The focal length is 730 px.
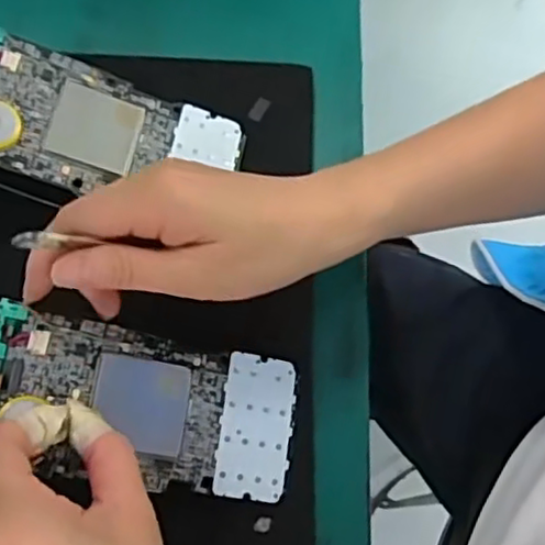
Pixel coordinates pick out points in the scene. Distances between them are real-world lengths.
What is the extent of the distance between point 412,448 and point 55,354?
15.65 inches

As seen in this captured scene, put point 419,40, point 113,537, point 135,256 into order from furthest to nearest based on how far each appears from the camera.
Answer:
point 419,40, point 135,256, point 113,537

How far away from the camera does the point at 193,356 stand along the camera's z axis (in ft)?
1.096

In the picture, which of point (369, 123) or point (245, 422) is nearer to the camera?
point (245, 422)

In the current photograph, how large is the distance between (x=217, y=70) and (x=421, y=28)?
3.775 feet

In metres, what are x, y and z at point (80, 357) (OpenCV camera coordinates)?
(-0.082, 0.037, 0.316)

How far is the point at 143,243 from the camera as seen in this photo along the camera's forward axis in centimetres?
29.6

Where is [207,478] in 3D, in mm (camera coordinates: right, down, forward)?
(-29, 90, 320)

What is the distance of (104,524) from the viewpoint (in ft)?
0.838

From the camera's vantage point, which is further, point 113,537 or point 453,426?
point 453,426

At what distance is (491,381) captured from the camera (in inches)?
25.13

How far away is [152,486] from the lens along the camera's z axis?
1.023 feet

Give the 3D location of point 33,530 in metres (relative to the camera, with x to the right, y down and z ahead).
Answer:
(-0.076, 0.082, 0.234)

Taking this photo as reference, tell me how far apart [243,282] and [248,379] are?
2.41 inches

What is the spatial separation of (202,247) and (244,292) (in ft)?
0.090

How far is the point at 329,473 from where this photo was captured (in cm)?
34.2

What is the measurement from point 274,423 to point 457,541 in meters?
0.327

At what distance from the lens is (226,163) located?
1.275ft

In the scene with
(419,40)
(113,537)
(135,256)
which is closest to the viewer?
(113,537)

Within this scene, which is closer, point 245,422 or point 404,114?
point 245,422

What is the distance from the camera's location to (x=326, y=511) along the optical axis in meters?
0.337

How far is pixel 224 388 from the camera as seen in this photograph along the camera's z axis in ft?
1.102

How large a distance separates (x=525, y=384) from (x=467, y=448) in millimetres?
77
